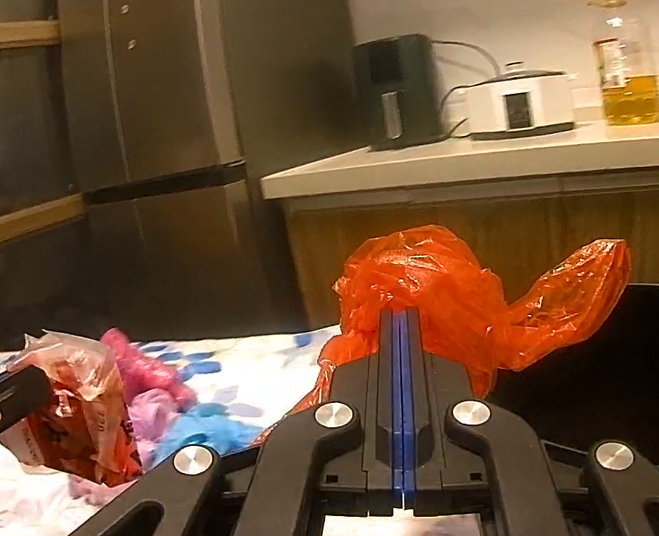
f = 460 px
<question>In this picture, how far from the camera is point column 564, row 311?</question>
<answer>Estimated at 150mm.</answer>
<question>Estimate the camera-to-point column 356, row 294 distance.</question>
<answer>146mm or so.</answer>
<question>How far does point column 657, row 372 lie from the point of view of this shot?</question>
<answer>I'd estimate 319mm.</answer>
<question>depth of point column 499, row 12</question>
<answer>About 1102mm from the camera.</answer>
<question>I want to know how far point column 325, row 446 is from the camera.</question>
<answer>Approximately 80mm.</answer>
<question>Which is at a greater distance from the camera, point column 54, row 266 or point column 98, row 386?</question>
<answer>Point column 54, row 266 lies farther out.</answer>
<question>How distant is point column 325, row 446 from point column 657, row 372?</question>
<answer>I'd say 376mm.</answer>
